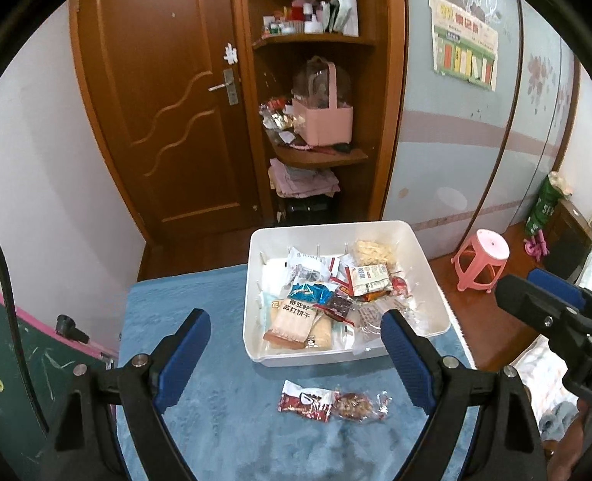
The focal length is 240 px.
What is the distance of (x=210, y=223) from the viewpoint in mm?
1470

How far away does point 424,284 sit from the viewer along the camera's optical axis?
374mm

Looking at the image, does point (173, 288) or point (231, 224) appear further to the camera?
point (231, 224)

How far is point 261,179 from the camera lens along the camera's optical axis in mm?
1350

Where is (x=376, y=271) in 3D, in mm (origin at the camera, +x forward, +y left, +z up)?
(410, -146, -55)

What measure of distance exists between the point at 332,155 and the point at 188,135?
78.3 cm

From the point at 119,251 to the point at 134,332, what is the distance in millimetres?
950

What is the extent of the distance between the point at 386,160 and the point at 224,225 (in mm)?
1122

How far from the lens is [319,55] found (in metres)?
0.78

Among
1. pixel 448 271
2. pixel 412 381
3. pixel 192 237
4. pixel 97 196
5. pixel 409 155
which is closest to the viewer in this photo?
pixel 412 381

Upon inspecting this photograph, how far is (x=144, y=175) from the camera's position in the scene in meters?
1.12

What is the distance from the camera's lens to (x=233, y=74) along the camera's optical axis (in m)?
0.89

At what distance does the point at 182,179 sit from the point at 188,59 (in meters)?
0.68

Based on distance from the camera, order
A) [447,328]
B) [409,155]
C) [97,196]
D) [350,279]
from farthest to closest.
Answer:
[97,196] > [409,155] > [350,279] > [447,328]

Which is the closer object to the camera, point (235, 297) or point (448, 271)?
point (235, 297)

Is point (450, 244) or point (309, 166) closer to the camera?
point (309, 166)

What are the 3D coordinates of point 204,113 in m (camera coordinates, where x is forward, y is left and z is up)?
(0.996, 0.454, 0.638)

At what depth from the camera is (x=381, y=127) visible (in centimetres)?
62.2

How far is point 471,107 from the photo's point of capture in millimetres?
611

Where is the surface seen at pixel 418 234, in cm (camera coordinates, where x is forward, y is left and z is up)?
(107.5, -61.4, 3.4)

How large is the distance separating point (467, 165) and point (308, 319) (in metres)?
1.00

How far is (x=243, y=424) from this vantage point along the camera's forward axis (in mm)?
274

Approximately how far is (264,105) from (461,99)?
849 mm
